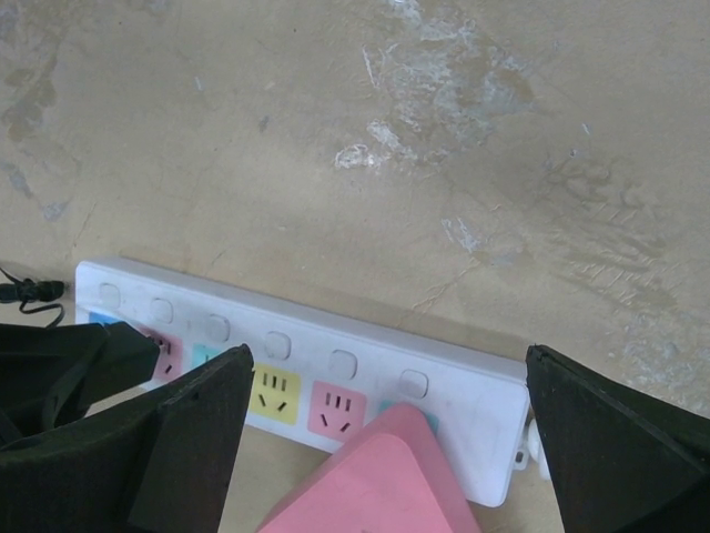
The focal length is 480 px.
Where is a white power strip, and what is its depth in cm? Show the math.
Position in the image: (343, 366)
Edge pixels: (283, 436), (316, 310)
Span in pixels = √((316 - 283)² + (436 - 310)²) = 130 px
True span ≈ 8.0 cm
Distance = focal length × true span / span in pixels = 480 × 8.0 / 130 = 29.5 cm
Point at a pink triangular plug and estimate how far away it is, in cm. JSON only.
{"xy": [382, 489], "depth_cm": 24.5}
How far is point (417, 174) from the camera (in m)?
0.274
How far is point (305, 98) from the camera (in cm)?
28.5
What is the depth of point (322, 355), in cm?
27.6
